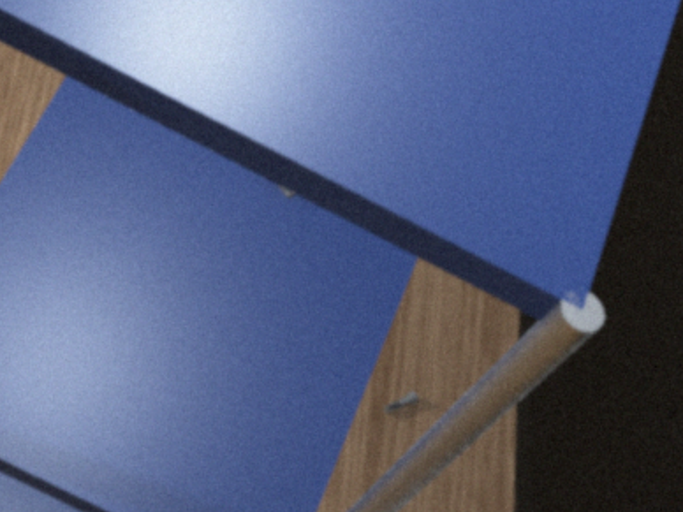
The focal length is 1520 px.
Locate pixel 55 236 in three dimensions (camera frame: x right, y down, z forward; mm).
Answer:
(-110, -7, 585)

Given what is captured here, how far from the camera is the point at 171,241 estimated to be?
0.601m

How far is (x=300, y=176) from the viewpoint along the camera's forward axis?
13.76 inches

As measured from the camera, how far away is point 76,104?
0.617m

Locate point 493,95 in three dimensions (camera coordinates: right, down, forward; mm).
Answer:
(37, -39, 375)

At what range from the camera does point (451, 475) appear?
0.878 meters

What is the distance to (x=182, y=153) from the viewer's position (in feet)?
2.042

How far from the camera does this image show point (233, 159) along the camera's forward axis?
13.89 inches

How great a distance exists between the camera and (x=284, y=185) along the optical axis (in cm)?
35.4

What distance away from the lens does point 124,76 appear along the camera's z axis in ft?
1.124

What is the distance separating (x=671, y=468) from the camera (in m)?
1.266

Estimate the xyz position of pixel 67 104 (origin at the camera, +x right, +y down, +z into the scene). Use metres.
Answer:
(-0.111, -0.061, 0.615)
